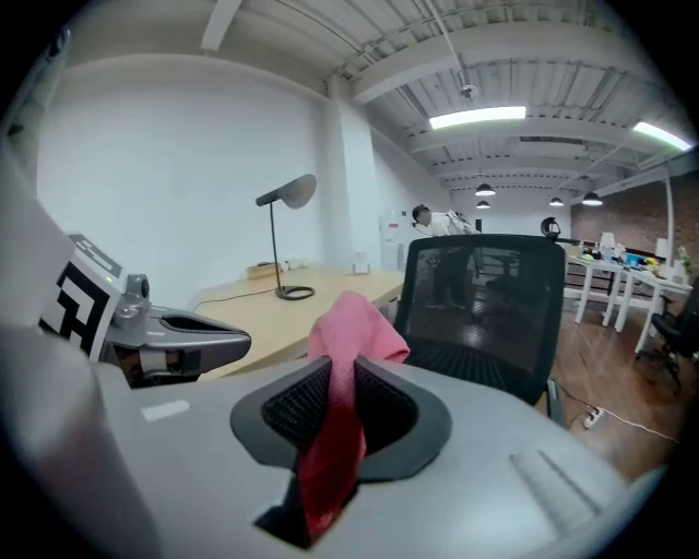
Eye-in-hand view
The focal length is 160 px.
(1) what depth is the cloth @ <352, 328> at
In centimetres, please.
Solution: 11.7 cm
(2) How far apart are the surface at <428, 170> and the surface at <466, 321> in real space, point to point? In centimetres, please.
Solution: 465.8 cm
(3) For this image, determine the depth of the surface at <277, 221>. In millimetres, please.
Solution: 1301 mm
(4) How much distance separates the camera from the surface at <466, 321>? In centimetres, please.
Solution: 40.9 cm
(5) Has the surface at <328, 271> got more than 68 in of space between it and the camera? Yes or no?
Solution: no
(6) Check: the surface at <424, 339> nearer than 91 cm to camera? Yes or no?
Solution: yes
